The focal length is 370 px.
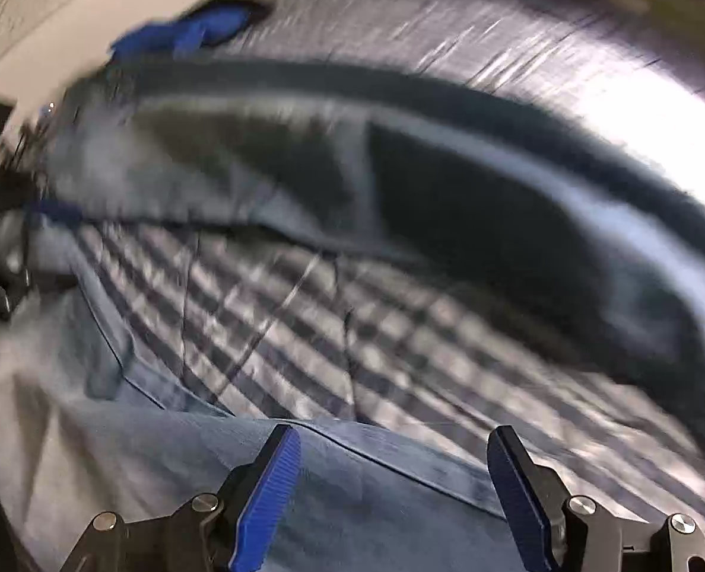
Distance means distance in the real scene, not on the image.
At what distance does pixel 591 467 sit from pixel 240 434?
18.8 centimetres

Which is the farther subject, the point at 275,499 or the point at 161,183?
the point at 161,183

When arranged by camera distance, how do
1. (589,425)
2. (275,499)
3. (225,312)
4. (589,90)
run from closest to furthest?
(275,499), (589,425), (225,312), (589,90)

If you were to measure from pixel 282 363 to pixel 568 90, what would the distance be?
0.39 metres

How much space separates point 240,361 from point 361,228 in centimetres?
10.9

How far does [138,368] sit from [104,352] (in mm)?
40

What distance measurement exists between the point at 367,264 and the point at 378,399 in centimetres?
8.0

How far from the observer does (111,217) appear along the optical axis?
279mm

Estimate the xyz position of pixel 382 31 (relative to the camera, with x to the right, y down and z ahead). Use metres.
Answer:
(0.028, -0.335, 0.390)

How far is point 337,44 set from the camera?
1.233ft

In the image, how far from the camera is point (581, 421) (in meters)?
0.16

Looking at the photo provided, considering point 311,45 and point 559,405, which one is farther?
point 311,45

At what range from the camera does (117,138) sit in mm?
350

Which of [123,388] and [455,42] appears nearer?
[123,388]

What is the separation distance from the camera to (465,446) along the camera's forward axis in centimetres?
16.0

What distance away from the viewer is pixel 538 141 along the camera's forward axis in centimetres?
18.9

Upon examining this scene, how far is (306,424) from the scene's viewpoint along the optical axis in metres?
0.17

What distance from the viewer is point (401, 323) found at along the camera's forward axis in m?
0.20

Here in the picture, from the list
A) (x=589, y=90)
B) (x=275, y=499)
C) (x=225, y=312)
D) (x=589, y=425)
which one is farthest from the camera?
(x=589, y=90)

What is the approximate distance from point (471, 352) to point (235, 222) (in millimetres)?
179

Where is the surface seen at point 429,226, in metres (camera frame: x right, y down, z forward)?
(0.046, -0.037, 0.216)

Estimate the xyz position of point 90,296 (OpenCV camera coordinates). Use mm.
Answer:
(-212, 0, 239)

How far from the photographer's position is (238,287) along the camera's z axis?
0.724 feet
